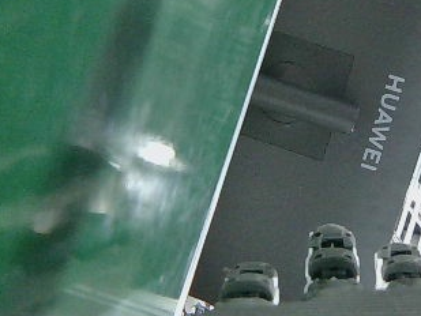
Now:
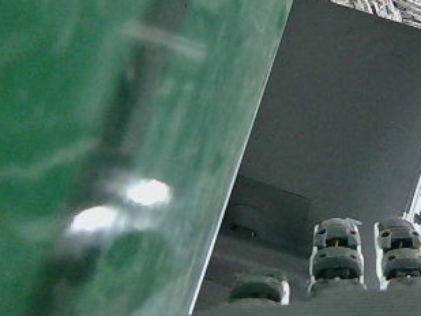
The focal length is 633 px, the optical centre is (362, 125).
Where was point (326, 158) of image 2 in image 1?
[363, 41]
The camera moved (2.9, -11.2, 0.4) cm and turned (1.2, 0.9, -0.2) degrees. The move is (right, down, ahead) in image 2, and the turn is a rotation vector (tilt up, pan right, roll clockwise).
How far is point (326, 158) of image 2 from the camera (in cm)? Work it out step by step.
In image 1: (363, 41)
Lens distortion: small
Corrected for the turn = (363, 41) rotated by (-1.2, -0.9, 0.2) degrees = (353, 54)
Disparity in y = 54 - 158 = -104 px
Pixels from centre = 54 - 125 = -71 px
Depth = (focal length * move down - pixels from centre * move ahead) / disparity = (633 * (-11.2) - (-71) * 0.4) / (-104) = (-7089.6 - (-28.4)) / (-104) = -7061.2 / (-104) = 67.9 cm
